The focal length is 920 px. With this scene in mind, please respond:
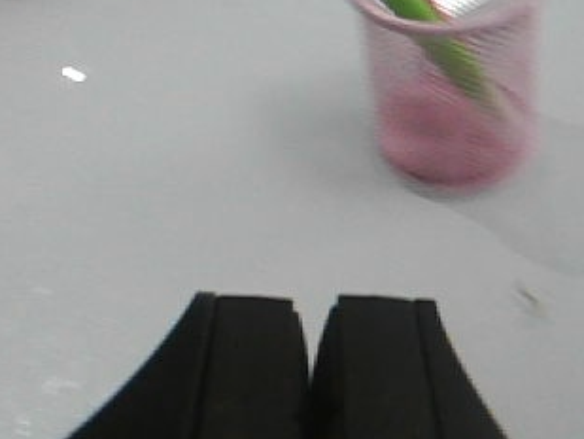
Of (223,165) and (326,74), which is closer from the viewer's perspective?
(223,165)

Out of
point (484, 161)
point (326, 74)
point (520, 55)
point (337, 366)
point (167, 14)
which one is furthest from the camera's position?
point (167, 14)

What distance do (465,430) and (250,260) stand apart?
0.347m

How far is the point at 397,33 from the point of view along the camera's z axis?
1.248 feet

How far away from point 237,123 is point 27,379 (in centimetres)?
17.2

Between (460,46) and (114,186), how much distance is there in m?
0.200

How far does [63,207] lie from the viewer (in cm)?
47.6

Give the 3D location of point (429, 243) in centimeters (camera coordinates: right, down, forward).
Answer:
(6.4, 1.1, 42.7)

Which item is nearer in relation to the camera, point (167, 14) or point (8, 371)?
point (8, 371)

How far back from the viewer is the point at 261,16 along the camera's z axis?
0.561m

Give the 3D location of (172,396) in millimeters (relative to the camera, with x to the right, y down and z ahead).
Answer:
(-12, 17, 94)

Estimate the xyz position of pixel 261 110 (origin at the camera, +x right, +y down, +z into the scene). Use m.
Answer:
(-0.017, -0.059, 0.504)

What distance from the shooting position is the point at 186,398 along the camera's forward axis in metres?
0.093

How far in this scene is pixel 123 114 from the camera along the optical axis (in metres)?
0.517

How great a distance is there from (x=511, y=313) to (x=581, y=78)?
0.514 ft

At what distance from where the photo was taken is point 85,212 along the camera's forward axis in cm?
47.1

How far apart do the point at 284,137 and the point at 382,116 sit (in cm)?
6.8

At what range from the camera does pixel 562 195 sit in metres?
0.434

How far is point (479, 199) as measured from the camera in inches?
17.32

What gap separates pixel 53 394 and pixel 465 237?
193 mm

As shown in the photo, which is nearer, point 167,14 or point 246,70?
point 246,70

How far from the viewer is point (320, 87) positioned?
0.510 meters

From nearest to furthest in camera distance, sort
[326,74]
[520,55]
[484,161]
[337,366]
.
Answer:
[337,366], [520,55], [484,161], [326,74]
